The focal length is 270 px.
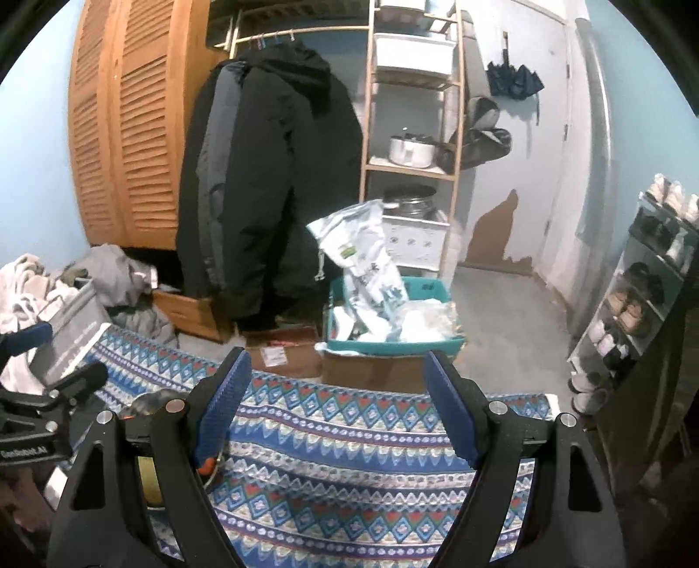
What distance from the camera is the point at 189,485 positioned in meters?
0.043

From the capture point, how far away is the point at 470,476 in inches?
12.93

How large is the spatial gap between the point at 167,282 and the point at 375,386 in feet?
3.093

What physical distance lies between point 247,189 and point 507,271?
1.781 meters

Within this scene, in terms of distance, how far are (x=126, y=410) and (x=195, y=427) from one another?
1.649 feet

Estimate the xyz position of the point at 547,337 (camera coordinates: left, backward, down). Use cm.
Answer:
(-111.4, -109.9, 29.5)

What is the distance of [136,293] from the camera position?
31.80 inches

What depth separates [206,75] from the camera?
0.558 meters

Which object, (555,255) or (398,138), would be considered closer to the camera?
(398,138)

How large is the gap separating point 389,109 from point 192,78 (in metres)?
0.718

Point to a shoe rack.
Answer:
[633, 306]

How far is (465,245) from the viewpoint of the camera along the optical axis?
162.3 cm

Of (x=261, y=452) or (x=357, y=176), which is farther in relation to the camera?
(x=357, y=176)

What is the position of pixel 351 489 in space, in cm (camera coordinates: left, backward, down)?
(-2.0, -32.7, 31.9)

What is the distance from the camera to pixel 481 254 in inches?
64.50

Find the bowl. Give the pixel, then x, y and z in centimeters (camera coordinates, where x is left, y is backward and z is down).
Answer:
(146, 401), at (37.4, -38.8, 23.2)

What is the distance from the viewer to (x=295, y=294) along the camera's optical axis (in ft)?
2.575

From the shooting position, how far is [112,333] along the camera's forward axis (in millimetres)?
525

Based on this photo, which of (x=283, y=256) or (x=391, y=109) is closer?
(x=283, y=256)
